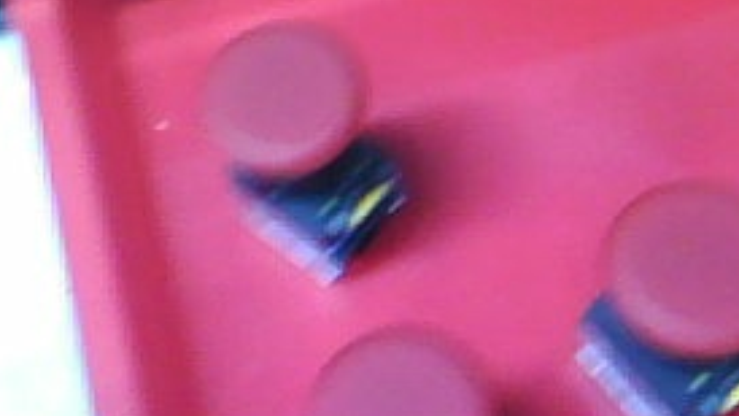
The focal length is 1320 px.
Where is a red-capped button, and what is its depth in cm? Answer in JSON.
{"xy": [287, 93], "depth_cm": 29.2}
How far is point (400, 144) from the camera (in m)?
0.37
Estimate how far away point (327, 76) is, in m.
0.29
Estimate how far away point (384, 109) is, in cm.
37.2
